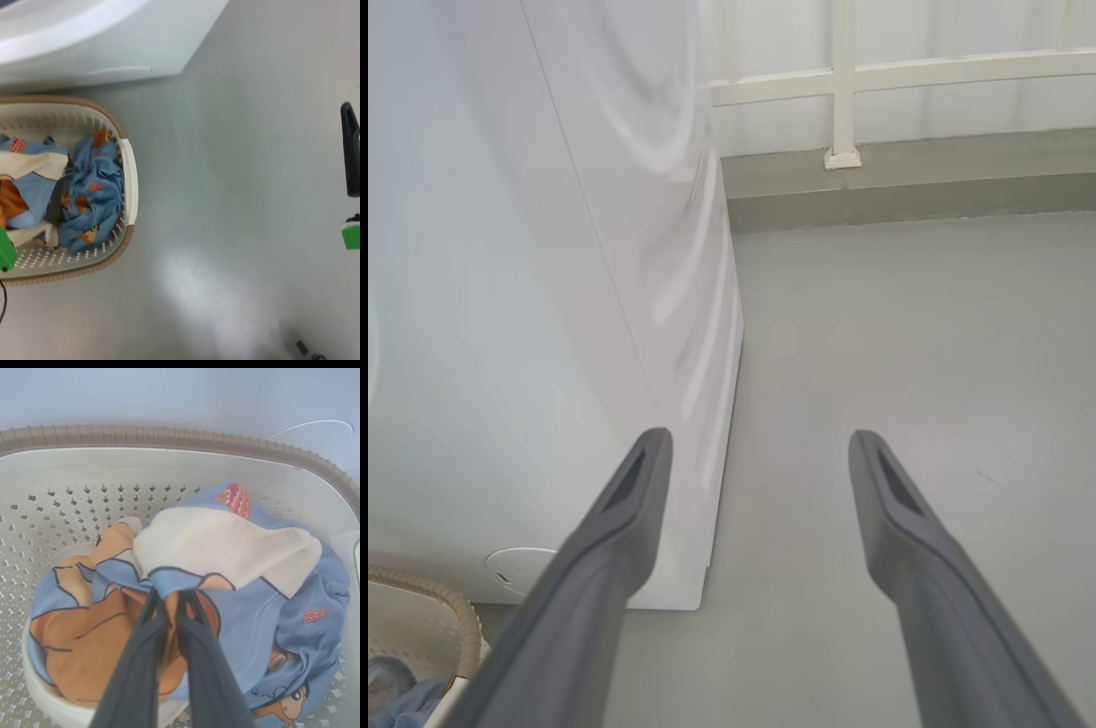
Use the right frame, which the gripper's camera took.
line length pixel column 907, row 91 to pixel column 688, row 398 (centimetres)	100.2
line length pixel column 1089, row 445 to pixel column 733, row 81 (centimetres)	91.2
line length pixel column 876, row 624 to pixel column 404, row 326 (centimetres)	41.5
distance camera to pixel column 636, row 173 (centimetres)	30.9
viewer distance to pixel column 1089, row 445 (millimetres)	530
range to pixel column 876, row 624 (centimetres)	41.7
